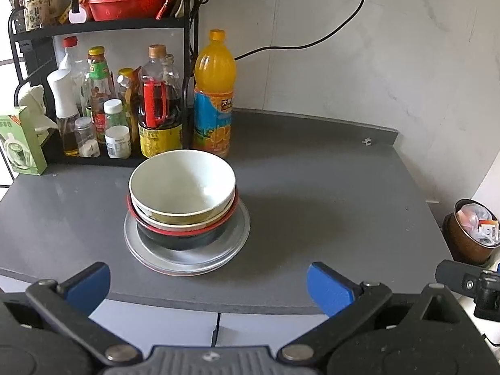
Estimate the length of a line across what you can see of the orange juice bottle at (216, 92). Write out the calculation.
Actual size ≈ 7.8 cm
Endpoints: (194, 91), (233, 94)
Apparent size = sqrt((233 - 194)^2 + (94 - 91)^2) = 39 px
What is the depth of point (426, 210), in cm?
60.1
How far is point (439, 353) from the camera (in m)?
0.05
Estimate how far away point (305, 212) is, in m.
0.59
